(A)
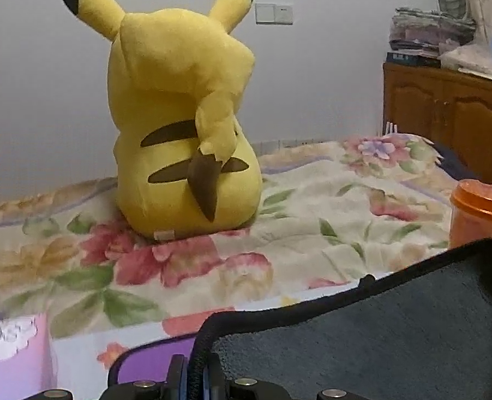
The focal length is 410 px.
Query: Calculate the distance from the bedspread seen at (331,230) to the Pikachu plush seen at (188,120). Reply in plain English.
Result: The direct distance between the bedspread seen at (331,230) and the Pikachu plush seen at (188,120) works out to 0.27 m.
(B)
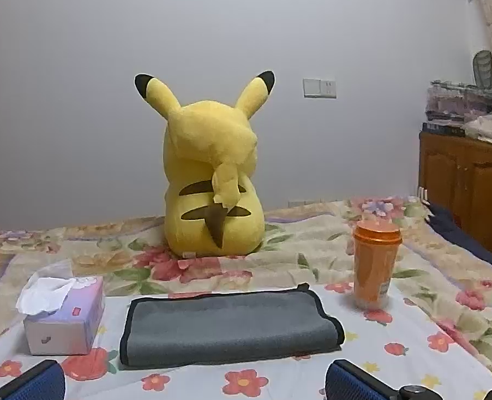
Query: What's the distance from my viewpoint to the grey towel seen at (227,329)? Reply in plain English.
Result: In this image, the depth of the grey towel seen at (227,329) is roughly 0.54 m.
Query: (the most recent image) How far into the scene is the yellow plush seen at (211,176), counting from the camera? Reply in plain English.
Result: Along the camera's viewing axis, the yellow plush seen at (211,176) is 0.89 m out.
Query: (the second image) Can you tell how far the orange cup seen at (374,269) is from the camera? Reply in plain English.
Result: The estimated depth of the orange cup seen at (374,269) from the camera is 0.61 m.
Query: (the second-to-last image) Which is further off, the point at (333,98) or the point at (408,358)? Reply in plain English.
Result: Between the point at (408,358) and the point at (333,98), the one that lies farther from the camera is the point at (333,98).
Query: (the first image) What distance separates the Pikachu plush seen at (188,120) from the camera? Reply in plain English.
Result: The scene depth at the Pikachu plush seen at (188,120) is 0.58 m.
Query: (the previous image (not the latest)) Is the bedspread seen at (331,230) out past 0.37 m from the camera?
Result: yep
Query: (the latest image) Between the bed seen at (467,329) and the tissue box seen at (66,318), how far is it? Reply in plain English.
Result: A straight line from the tissue box seen at (66,318) to the bed seen at (467,329) would be 0.62 m long.
